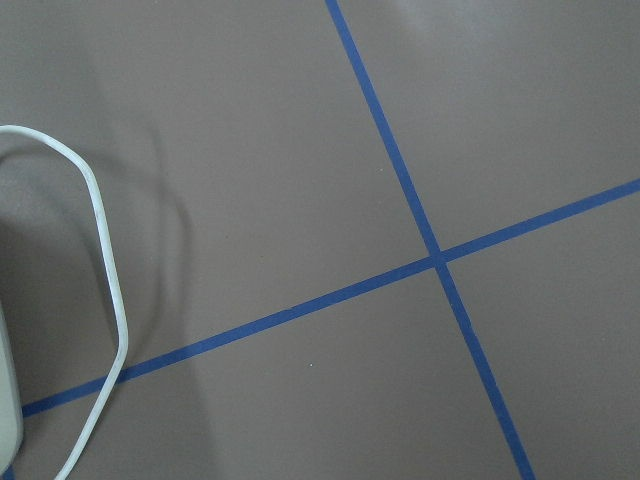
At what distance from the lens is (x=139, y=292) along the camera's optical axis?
0.406 meters

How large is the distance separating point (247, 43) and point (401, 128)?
0.544ft

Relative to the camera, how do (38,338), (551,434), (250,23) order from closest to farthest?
(551,434) → (38,338) → (250,23)

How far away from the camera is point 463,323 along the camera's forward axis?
38.6 centimetres

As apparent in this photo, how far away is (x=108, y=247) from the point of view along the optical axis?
14.62 inches

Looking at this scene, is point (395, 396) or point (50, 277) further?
point (50, 277)

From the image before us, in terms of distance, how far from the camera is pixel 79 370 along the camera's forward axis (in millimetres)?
398

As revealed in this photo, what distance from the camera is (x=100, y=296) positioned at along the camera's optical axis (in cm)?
40.7

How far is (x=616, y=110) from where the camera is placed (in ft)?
1.329

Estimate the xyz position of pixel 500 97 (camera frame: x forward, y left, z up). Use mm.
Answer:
(413, -161, 129)

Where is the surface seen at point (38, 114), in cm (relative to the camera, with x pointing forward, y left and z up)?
(43.7, 26.6, 12.1)

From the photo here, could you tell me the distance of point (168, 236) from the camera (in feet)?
1.351

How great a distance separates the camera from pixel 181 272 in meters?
0.406

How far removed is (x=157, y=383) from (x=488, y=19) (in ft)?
1.435

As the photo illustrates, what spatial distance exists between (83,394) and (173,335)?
9.1cm

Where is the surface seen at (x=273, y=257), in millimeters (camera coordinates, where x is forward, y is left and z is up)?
(403, 40, -14)

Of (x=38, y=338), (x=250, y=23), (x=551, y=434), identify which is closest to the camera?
(x=551, y=434)

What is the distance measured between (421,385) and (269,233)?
0.592ft

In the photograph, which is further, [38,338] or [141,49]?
[141,49]

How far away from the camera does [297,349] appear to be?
39.0 centimetres

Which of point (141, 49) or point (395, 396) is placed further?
point (141, 49)

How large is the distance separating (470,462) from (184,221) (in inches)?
12.27

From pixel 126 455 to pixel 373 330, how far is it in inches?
9.05
